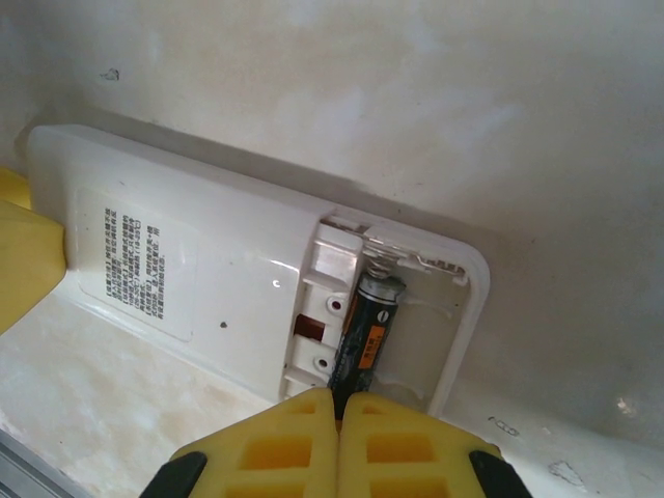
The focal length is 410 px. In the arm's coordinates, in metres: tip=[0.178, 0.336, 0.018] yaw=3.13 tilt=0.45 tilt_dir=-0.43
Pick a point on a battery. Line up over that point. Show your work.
Battery: at (366, 330)
Where the gripper would land: (357, 375)
Error right in the image: about 0.007 m
Error up in the image: about 0.020 m
Image right, in the arm's axes = (cos(yaw), sin(yaw)) = (cos(3.13), sin(3.13)) = (-1.000, 0.012)
Image up, in the arm's axes = (-sin(yaw), cos(yaw)) = (-0.012, -1.000)
Move = error right * image right + error up * image up = 0.007 * (-1.000, 0.012) + 0.020 * (-0.012, -1.000) = (-0.007, -0.020) m
New position = tip + move = (0.178, 0.336) + (-0.007, -0.020) = (0.171, 0.316) m
Distance to move = sqrt((-0.007)^2 + (-0.020)^2) = 0.021 m
Lined up before moving (within 0.02 m)? 0.021 >= 0.02, so no
